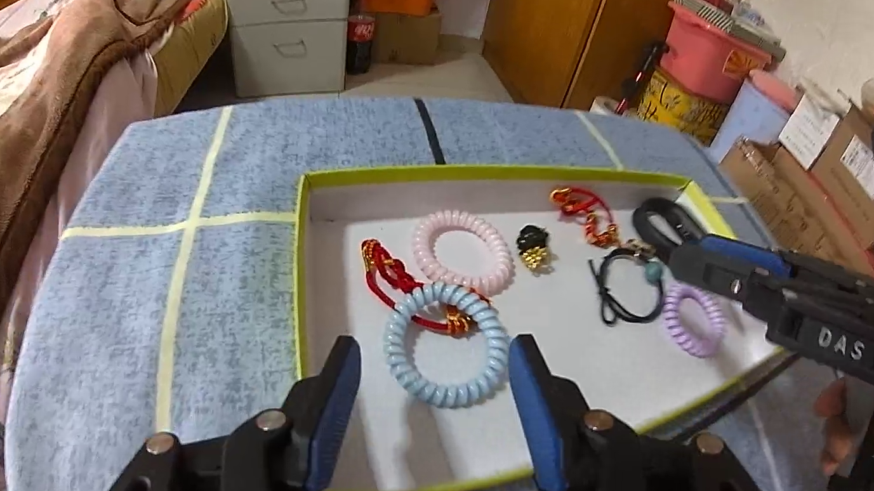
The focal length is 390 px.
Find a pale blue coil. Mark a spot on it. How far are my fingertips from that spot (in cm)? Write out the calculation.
Where the fingertips would meet: pixel (431, 346), depth ≈ 13.1 cm
Pale blue coil: pixel (450, 396), depth ≈ 15.4 cm
Ahead = object depth - fingertip depth = 15.4 - 13.1 = 2.3 cm
Right of the fingertips ≈ 0.8 cm
Down from the fingertips ≈ 2.9 cm
Total distance = √(ahead² + right² + down²) = √(2.3² + 0.8² + 2.9²) = 3.8 cm
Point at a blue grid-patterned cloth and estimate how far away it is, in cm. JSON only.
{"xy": [160, 322], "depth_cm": 15.3}
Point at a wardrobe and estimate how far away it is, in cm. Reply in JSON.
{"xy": [563, 16], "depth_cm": 95.4}
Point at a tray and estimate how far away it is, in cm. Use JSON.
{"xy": [404, 448], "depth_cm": 14.1}
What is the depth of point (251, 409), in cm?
13.9
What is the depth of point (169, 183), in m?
0.211
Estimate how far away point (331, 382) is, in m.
0.093
